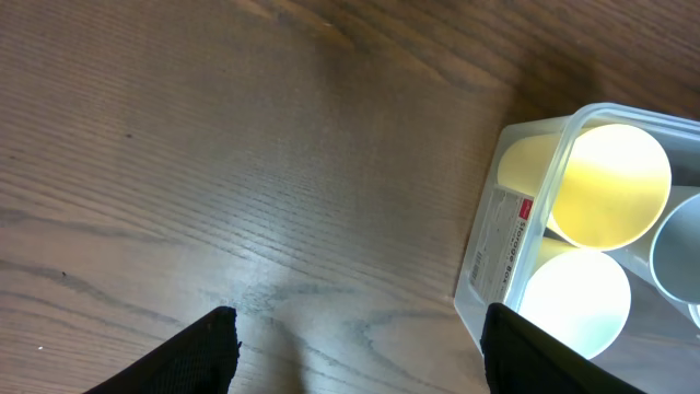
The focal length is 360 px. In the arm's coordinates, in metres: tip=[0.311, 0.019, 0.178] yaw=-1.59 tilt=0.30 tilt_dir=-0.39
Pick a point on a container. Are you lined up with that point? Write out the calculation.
Container: at (514, 234)
Spot straight below the gripper: (324, 198)
Error right in the picture ≈ 0.114 m
Error up in the picture ≈ -0.010 m
Picture right, in the arm's axes = (cos(yaw), sin(yaw)) = (cos(-1.59), sin(-1.59)) = (-0.019, -1.000)
Picture up, in the arm's axes = (-sin(yaw), cos(yaw)) = (1.000, -0.019)
Move = error right * picture right + error up * picture up = 0.114 * (-0.019, -1.000) + (-0.010) * (1.000, -0.019) = (-0.012, -0.114) m
Goal = tip + move = (0.311, 0.019) + (-0.012, -0.114) = (0.299, -0.095) m
Distance to move = sqrt((-0.012)^2 + (-0.114)^2) = 0.115 m
Lined up (within 0.02 m)? 0.115 >= 0.02, so no
